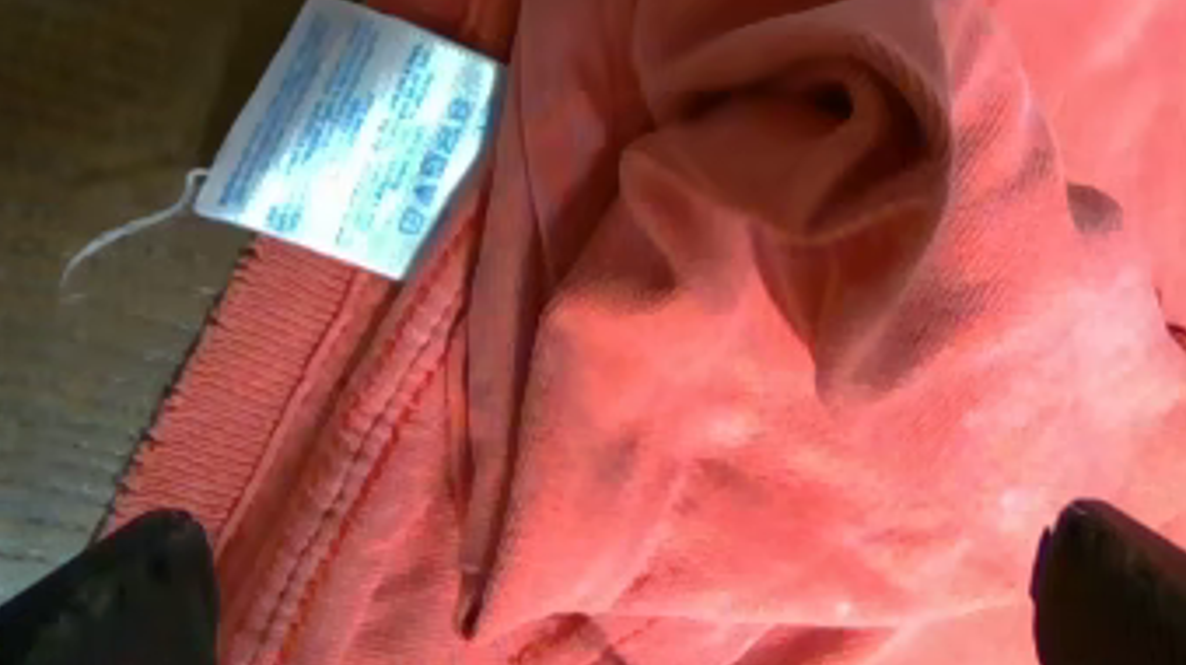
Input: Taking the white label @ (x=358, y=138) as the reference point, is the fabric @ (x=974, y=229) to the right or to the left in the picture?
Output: right
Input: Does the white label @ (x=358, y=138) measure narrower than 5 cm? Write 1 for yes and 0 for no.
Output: 1
